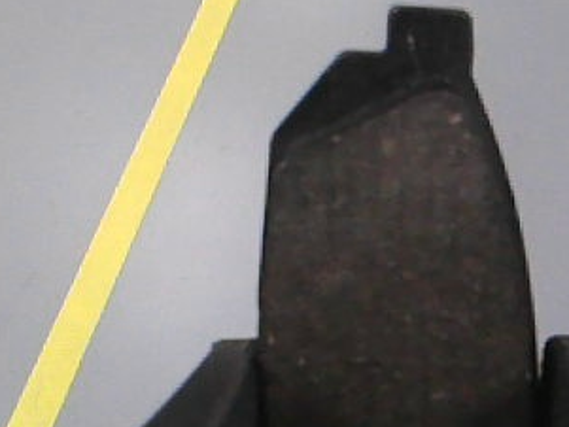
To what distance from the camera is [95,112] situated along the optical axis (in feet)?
4.701

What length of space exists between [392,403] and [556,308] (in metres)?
1.097

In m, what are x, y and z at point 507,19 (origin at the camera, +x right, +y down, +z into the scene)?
(0.347, -0.304, 1.418)

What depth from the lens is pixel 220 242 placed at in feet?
4.206

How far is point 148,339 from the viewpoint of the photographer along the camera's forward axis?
1.225m

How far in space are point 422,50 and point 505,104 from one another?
1.252 m

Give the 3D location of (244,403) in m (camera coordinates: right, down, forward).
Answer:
(-0.004, 0.021, 0.106)

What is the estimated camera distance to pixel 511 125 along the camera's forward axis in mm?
1307

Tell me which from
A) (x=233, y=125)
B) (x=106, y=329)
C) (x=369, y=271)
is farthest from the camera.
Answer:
(x=233, y=125)

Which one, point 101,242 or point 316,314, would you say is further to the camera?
point 101,242

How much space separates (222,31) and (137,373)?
572 millimetres

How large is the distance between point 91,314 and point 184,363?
0.150m

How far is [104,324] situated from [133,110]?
346 millimetres

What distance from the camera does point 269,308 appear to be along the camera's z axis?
11.9 centimetres

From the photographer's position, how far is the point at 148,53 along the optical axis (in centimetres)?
148.2

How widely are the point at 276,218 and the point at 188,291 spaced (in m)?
1.142

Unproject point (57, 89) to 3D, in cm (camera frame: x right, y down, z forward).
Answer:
(-34.1, -19.0, 146.8)

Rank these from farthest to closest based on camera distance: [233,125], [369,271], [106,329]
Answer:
1. [233,125]
2. [106,329]
3. [369,271]

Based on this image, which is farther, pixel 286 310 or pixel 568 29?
pixel 568 29

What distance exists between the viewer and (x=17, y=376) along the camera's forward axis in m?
1.227

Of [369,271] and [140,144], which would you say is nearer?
[369,271]

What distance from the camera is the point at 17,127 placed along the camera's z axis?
1438 millimetres

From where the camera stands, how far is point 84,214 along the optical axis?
1341mm
